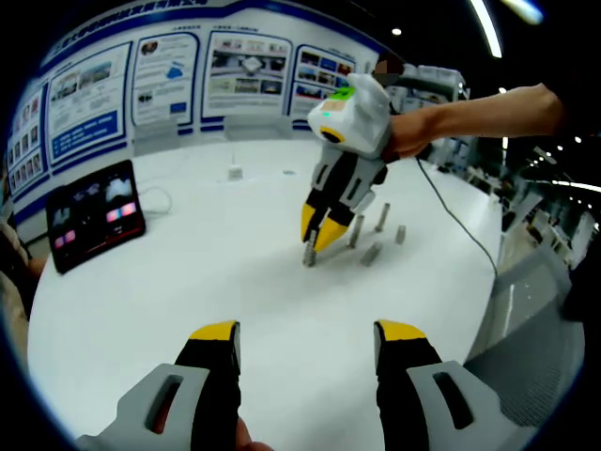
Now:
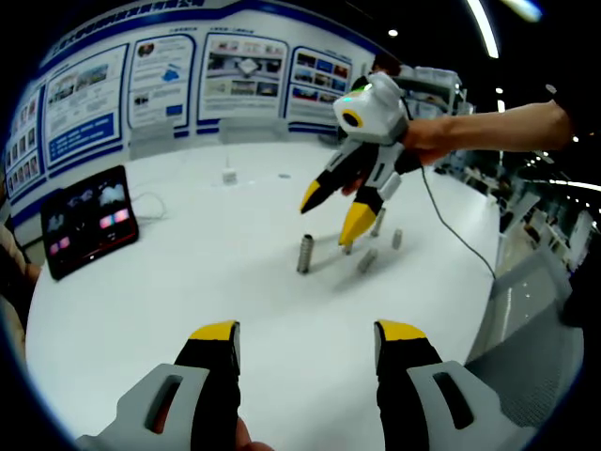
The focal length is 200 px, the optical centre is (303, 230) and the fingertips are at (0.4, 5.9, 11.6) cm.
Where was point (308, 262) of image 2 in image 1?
[314, 255]
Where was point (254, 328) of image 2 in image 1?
[255, 326]
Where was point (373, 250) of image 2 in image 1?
[378, 244]
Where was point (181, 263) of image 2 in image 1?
[188, 257]
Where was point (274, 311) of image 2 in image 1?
[278, 305]
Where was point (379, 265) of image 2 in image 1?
[382, 259]
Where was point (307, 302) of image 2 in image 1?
[309, 298]
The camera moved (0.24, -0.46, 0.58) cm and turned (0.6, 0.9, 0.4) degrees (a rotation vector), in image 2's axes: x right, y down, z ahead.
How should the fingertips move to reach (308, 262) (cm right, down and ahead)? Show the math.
In image 1: (314, 255)
Lens distortion: small
Without the rotation = (314, 255) rotated by (-0.6, -0.9, -0.4) degrees = (311, 257)
Parallax in y = 257 - 262 = -5 px, too small to triangulate
Depth ≈ 25.3 cm
Right of the camera = (x - centre x) × depth / focal length = (308 - 303) × 25.3 / 200 = 0.6 cm
Down from the camera = (y - centre y) × depth / focal length = (262 - 230) × 25.3 / 200 = 4.0 cm
From the fingertips = (right, down, depth) - fingertips = (0.6, 4.0, 25.3) - (0.4, 5.9, 11.6) = (0.2, -1.9, 13.7) cm
Between the fingers? no
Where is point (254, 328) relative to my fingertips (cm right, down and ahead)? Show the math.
In image 1: (255, 326)
Lens distortion: too large to triangulate
Depth ≈ 18.5 cm
Right of the camera ≈ -5.2 cm
Down from the camera ≈ 10.2 cm
From the fingertips = (right, down, depth) - fingertips = (-5.2, 10.2, 18.5) - (0.4, 5.9, 11.6) = (-5.6, 4.3, 6.9) cm
Between the fingers? no
